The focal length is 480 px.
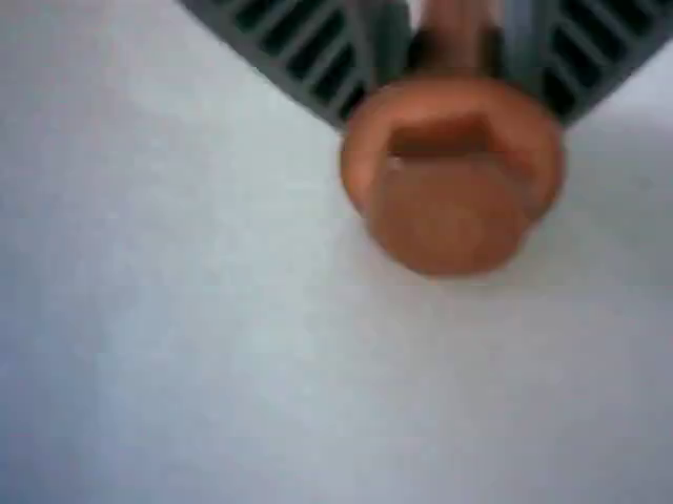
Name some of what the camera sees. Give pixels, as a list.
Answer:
- bolt (453, 185)

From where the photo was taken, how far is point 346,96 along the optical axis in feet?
0.232
